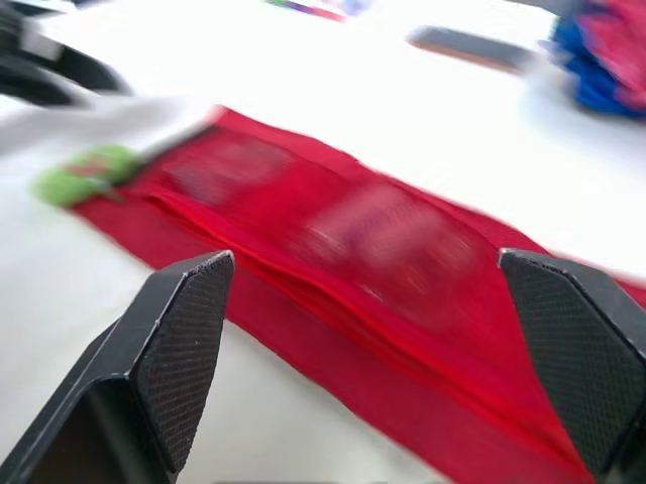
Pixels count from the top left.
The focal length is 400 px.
Find the depth of pixel (x=443, y=24). Report lengths in centimetres. Don't use digits.
Answer:
fifty-nine centimetres
Is the distance from the camera to pixel (x=356, y=160) greater than the distance to pixel (x=538, y=311)?
Answer:
yep
What's the range from the camera to pixel (x=644, y=424)? Report lengths in centimetres. Don't use digits.
Answer:
six centimetres
Is pixel (x=273, y=185) at a shallower depth than pixel (x=187, y=323)?
Answer:
nope
What depth does the camera see pixel (x=193, y=247) at? Report lengths in centimetres. Don't use digits.
Answer:
twenty-eight centimetres
